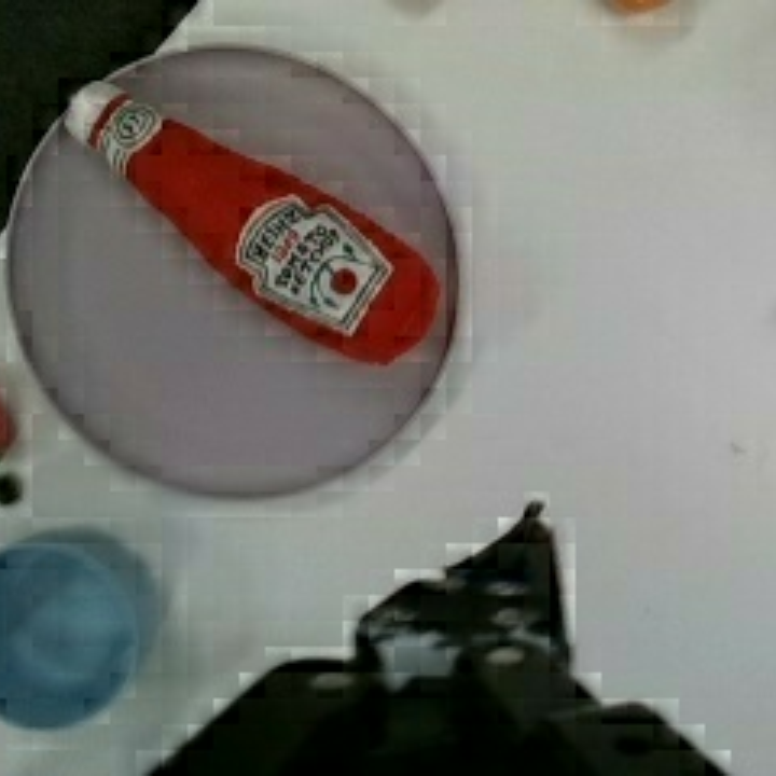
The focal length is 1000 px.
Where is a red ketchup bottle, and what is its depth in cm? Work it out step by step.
Pixel: (334, 276)
Edges: (214, 268), (280, 168)
Apparent span = √((280 − 214)² + (268 − 168)²) = 120 px
Physical span ≈ 6.4 cm
Depth = focal length × physical span / apparent span = 1000 × 6.4 / 120 = 53.3 cm
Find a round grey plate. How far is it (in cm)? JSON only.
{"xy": [302, 418], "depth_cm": 56.8}
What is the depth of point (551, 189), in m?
0.58
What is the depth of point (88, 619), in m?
0.56
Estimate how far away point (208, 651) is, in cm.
57.0
